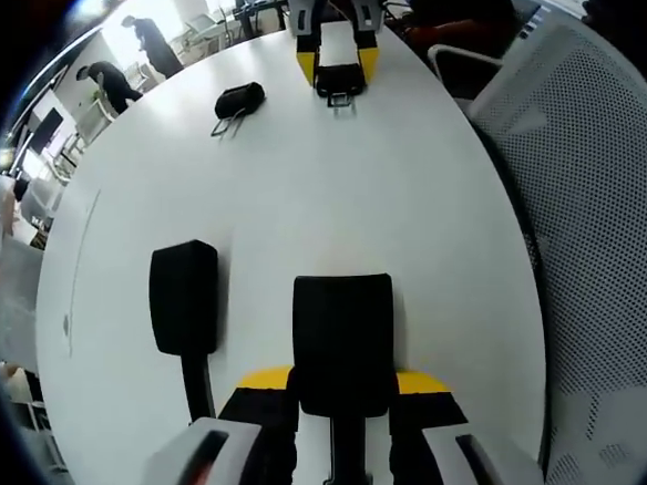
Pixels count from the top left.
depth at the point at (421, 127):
18.2 cm
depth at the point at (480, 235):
13.7 cm
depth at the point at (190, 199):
19.3 cm
